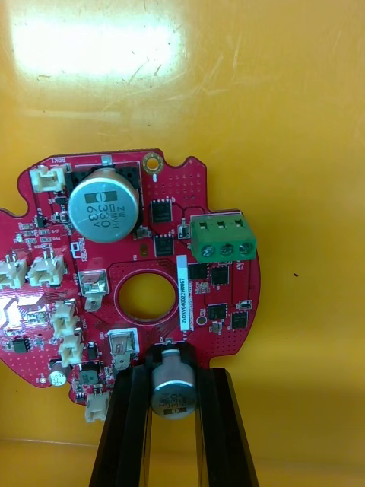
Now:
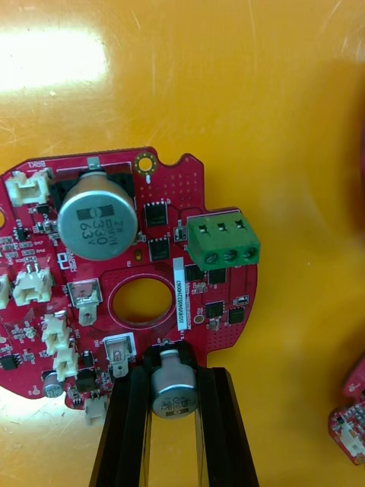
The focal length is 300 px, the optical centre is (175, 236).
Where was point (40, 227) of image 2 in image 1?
moved
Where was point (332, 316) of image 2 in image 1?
out of view
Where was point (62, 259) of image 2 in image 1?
moved
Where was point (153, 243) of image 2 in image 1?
moved
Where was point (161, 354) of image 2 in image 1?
moved
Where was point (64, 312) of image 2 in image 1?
moved
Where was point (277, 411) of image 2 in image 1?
out of view
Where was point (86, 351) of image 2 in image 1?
moved
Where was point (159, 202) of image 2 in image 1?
moved
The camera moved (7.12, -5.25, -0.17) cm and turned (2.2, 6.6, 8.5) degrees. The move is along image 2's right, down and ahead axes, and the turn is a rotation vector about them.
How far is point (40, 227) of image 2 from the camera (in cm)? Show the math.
In image 1: it moved, so can't triangulate
Depth by eye: about 7.5 cm
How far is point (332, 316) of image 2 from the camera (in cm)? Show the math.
In image 1: out of view, so can't triangulate
Depth by eye: about 10.9 cm
